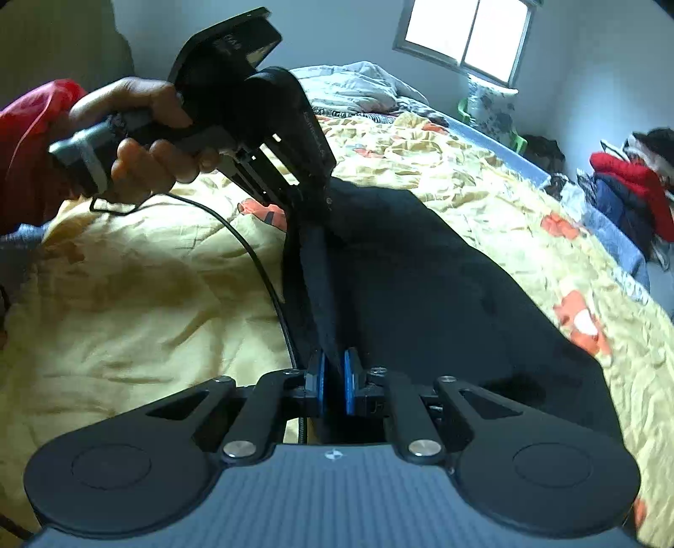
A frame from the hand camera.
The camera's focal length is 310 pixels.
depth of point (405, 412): 3 inches.
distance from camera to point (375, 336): 7 inches.
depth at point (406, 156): 23 inches.
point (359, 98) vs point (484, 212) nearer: Point (484, 212).
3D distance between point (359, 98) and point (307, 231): 38 inches.
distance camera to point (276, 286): 9 inches.
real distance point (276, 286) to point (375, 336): 3 inches.
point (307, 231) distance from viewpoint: 9 inches.
